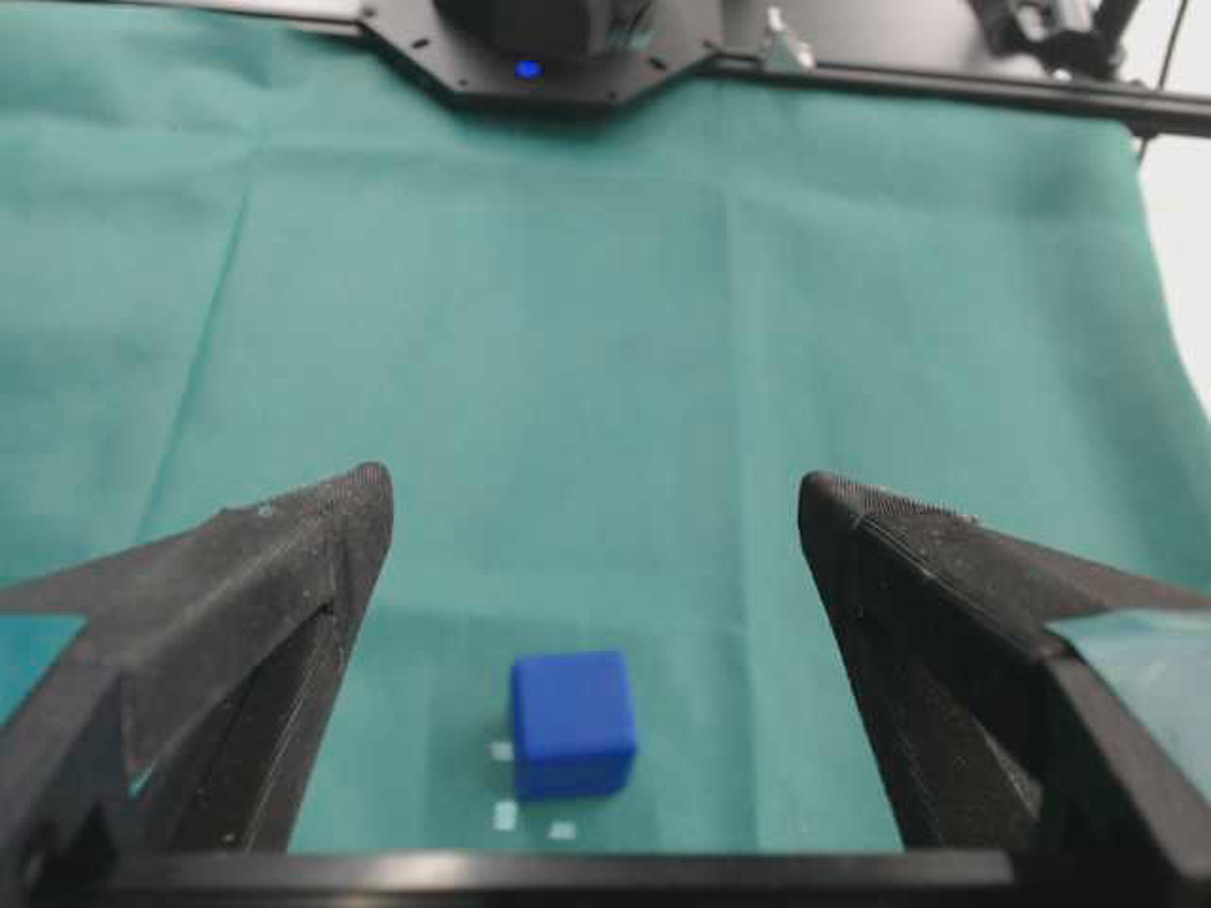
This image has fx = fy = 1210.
| the block physical width | 4.0 cm. |
| depth of the blue light | 63.0 cm. |
